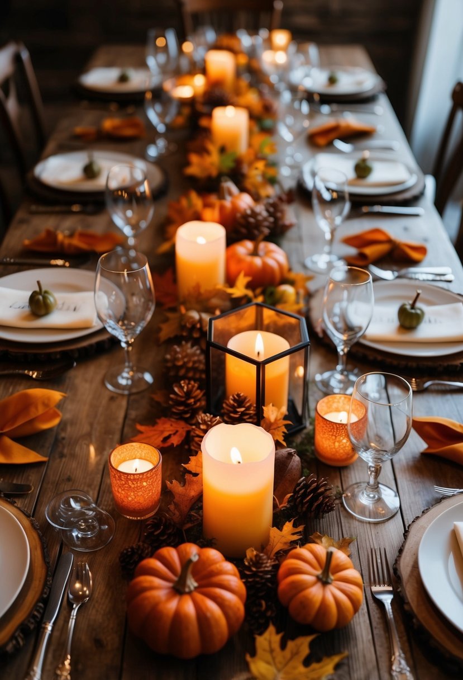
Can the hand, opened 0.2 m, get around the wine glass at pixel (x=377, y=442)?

Yes.

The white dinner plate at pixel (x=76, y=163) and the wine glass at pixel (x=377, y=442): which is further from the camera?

The white dinner plate.

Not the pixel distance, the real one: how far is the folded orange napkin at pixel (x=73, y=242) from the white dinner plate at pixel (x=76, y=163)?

0.41 m.

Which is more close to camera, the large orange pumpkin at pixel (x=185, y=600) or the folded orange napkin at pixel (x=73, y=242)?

The large orange pumpkin.

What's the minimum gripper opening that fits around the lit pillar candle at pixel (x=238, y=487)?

0.08 m.

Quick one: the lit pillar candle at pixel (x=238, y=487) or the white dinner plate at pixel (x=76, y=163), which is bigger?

The white dinner plate.

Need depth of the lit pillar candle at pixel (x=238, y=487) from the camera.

1.24 m.

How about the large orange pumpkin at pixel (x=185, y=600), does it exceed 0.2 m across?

No.

